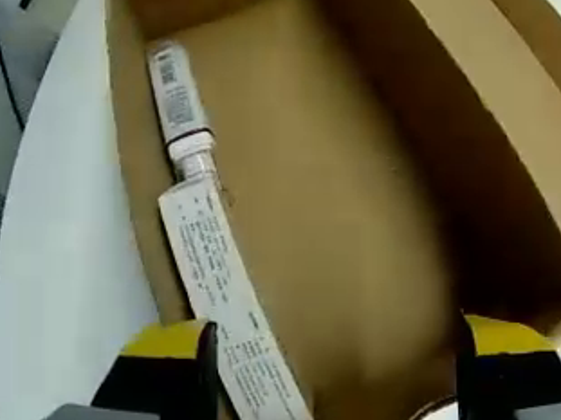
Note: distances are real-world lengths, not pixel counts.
Between point [533, 148] and point [540, 123], the distance is 3.5 cm.
From where the picture was taken, point [219, 173] is about 23.5 cm away.
From the viewpoint of this photo, point [370, 395] is 16.5 cm away.
